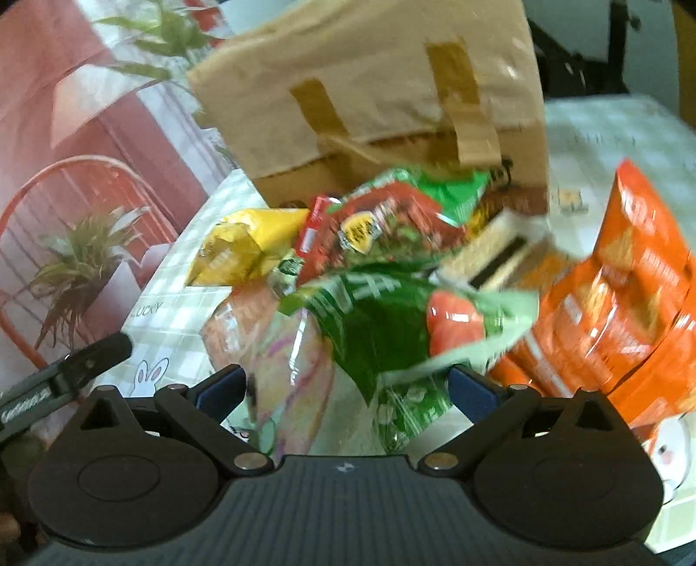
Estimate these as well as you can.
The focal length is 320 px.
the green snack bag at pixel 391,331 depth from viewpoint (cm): 12.3
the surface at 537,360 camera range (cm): 12.9
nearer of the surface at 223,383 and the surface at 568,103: surface at 223,383
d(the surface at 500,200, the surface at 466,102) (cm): 9.0
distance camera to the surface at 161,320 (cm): 39.0
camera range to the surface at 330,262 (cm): 20.6
